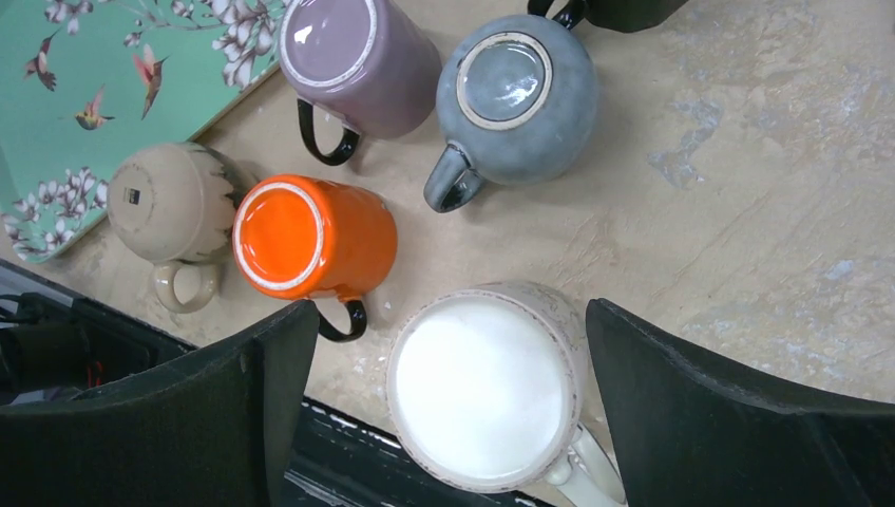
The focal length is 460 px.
[request] A robot computes the horizontal offset from the cream mug @ [178, 187] to the orange mug @ [315, 231] in image pixels, with x increasing rightward. Is that offset negative or positive?
[reply] positive
[request] If the cream mug @ [178, 187] were exchanged with the orange mug @ [315, 231], would the cream mug @ [178, 187] have to travel rightward in the camera's view?
[reply] yes
